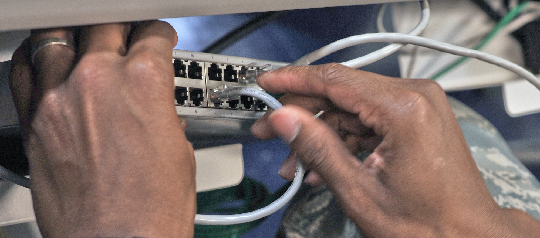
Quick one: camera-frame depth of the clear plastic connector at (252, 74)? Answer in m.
0.293 m from the camera.
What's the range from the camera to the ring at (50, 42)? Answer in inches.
It's roughly 9.0 in from the lens.
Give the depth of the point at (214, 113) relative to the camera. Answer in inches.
About 10.9 in from the camera.
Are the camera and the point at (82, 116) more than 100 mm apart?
yes
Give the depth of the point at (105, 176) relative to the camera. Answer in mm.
223 mm or so.
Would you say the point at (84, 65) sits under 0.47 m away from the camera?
yes
